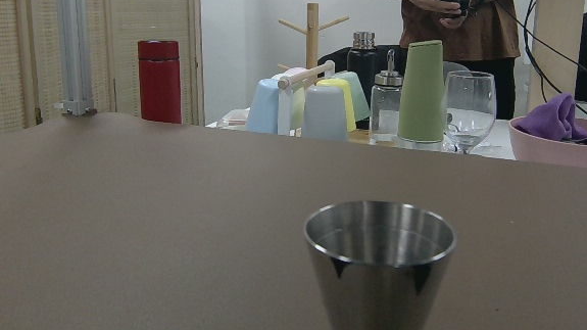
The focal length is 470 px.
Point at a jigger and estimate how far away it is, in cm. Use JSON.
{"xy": [380, 252], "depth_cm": 17.1}
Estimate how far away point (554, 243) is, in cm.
37.8
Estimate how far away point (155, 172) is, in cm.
52.1
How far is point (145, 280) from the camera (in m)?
0.322
